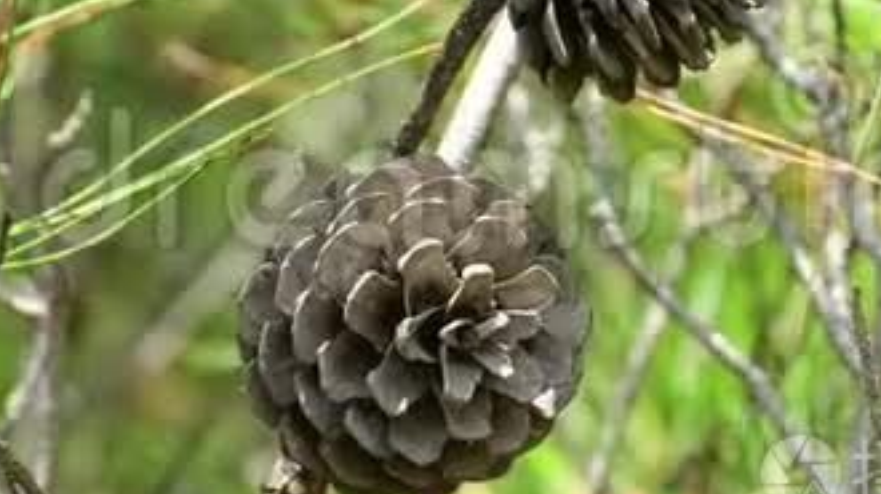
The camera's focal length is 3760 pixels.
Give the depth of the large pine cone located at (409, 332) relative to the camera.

0.688 meters

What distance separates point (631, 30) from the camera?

0.692 meters

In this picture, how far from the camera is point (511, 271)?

0.698 meters

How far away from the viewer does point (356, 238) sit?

0.692 meters

